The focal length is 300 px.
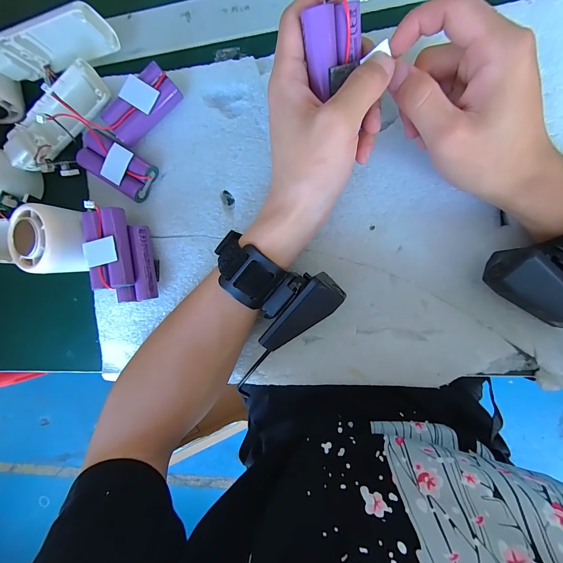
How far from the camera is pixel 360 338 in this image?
246mm

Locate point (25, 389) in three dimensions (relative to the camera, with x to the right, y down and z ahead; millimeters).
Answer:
(-1046, 441, 1212)

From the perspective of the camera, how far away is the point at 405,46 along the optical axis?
0.568 feet

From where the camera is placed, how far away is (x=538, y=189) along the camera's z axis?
17.6 cm

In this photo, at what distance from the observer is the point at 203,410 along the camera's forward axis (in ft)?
0.792

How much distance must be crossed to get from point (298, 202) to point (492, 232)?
0.518ft

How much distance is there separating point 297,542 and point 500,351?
0.198m

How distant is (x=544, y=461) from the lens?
91.4 cm

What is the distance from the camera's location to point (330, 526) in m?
0.211

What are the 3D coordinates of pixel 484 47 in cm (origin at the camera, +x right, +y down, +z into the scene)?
(10.2, -11.8, 14.9)

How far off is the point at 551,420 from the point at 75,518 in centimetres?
121.1

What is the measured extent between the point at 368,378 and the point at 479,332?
9.2 centimetres

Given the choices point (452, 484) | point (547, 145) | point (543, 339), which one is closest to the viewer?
point (547, 145)

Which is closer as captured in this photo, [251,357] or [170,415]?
[170,415]

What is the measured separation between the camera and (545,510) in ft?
0.558

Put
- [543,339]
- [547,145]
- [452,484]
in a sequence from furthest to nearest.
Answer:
[543,339] > [452,484] > [547,145]

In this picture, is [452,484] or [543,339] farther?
[543,339]

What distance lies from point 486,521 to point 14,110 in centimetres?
50.4

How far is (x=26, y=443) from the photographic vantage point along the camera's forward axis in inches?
50.78

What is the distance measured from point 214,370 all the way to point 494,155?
0.229m

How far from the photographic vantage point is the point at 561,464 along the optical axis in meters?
0.904

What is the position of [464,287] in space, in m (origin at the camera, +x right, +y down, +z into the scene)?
(0.142, 0.005, 0.230)

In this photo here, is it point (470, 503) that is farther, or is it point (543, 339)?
point (543, 339)
